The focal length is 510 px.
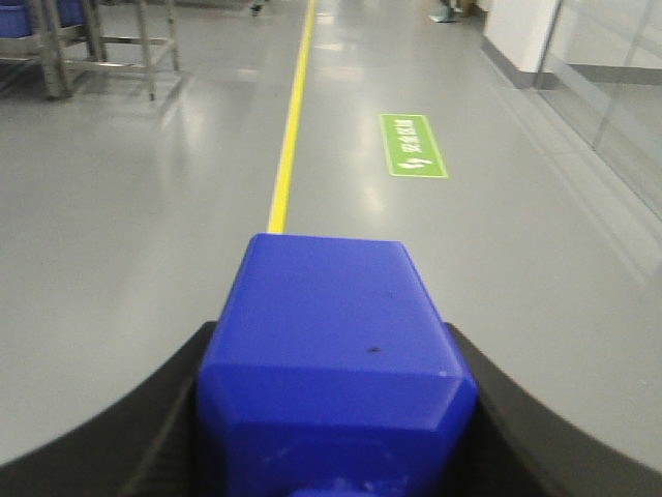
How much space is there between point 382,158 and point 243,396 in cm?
243.1

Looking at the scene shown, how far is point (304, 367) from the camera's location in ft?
0.30

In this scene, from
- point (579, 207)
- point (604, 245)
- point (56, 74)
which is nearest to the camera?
point (604, 245)

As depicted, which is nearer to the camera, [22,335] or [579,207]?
[22,335]

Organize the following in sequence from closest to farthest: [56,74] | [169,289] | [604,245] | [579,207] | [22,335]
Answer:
[22,335], [169,289], [604,245], [579,207], [56,74]

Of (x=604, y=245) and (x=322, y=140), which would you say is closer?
(x=604, y=245)

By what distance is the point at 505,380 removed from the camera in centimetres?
9.8

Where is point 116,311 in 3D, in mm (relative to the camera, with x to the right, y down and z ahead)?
(-629, 237, 1520)

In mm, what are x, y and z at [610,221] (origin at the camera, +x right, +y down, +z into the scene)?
(1147, -40, 2110)

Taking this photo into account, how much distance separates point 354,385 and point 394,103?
314.3cm

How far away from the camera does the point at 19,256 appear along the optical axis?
1712mm

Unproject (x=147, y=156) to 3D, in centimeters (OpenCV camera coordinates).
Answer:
(-83.4, -33.8, 235.2)

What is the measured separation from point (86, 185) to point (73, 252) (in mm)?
473

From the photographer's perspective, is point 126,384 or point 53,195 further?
point 53,195

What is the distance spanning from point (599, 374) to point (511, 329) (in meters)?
0.25

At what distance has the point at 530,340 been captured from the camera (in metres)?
1.52

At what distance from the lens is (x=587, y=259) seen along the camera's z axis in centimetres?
187.4

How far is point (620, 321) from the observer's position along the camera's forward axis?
1.61 m

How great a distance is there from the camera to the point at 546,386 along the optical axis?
1.38 m

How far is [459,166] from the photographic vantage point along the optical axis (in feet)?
8.06

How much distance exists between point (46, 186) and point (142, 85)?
125.0 cm

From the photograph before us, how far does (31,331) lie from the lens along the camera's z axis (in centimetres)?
143.7

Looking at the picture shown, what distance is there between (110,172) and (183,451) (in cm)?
234.1
